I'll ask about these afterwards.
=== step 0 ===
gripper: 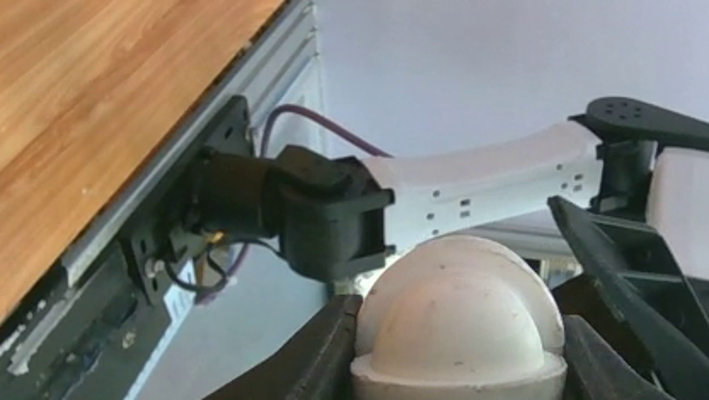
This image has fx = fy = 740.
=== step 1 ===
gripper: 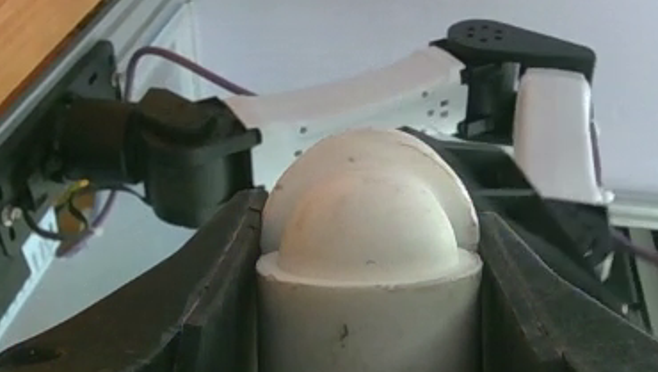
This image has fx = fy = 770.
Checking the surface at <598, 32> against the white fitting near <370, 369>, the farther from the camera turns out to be the surface at <598, 32>.
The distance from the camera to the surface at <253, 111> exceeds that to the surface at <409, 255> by 17 inches.
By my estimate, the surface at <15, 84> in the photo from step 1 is 21 inches from the camera.
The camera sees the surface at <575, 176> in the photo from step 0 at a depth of 23 inches.
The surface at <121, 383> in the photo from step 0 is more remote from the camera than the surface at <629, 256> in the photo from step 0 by 10 inches.
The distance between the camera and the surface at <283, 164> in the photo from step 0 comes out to 21 inches.
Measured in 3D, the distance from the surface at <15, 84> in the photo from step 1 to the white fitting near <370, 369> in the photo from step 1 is 19 inches.
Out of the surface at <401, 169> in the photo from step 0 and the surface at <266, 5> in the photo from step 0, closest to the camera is the surface at <401, 169> in the photo from step 0.
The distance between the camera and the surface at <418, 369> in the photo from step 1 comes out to 4 inches.
